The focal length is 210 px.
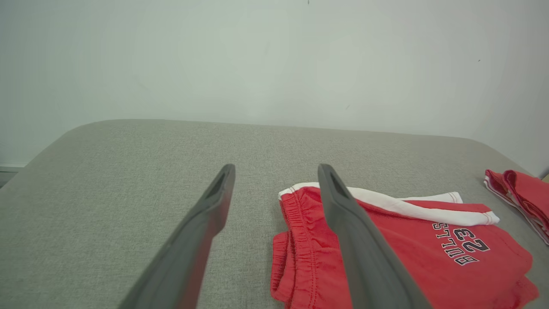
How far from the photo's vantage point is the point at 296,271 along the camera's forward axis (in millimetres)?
177

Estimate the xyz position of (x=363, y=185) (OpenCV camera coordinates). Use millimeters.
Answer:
(136, 57, 313)

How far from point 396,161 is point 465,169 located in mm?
157

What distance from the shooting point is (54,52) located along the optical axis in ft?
1.49

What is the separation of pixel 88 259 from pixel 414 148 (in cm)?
55.8

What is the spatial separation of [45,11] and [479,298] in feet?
2.75

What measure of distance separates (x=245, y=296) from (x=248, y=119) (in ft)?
1.56

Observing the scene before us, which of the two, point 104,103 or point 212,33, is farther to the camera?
point 104,103

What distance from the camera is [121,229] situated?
21.8 cm

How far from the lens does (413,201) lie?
281 mm

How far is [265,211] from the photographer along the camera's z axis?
255 mm

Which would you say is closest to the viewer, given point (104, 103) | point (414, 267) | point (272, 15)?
point (414, 267)

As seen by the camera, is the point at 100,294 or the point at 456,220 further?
the point at 456,220

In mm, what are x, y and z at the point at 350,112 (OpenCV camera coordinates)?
(237, -109, 635)

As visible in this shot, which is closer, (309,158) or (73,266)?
(73,266)

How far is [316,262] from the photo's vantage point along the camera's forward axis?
0.18 meters

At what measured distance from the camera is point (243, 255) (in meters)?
0.21

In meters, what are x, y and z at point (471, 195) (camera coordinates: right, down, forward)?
(0.330, 0.080, 0.333)

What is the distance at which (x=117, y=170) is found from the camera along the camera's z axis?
0.942 feet

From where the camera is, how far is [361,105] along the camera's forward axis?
2.053 feet

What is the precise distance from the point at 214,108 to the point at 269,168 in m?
0.33

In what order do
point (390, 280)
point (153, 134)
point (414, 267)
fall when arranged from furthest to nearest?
point (153, 134) > point (414, 267) > point (390, 280)

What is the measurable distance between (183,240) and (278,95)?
54.1 centimetres
